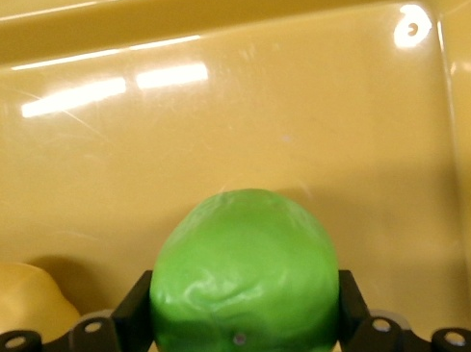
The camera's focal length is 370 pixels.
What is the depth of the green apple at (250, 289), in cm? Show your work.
True size ≈ 6.3 cm
Edges: (150, 289), (338, 289)
Size in the image = 338 - 150 = 188 px
Distance from the camera = focal length · true size / size in the image = 370 · 6.3 / 188 = 12.4 cm
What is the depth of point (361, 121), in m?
0.188
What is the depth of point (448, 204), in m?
0.189
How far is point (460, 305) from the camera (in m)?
0.193
